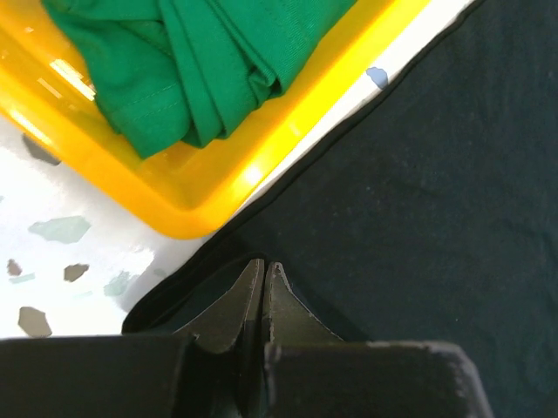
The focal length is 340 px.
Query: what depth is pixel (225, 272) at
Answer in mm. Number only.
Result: 204
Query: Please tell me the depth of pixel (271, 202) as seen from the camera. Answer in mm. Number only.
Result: 205
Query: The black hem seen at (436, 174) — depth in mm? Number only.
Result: 250
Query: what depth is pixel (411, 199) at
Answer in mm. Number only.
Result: 247
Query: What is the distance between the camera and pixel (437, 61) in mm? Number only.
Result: 224
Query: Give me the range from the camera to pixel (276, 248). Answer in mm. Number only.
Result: 215
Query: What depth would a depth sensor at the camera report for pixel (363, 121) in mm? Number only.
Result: 215
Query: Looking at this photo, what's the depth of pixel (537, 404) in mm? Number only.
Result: 411
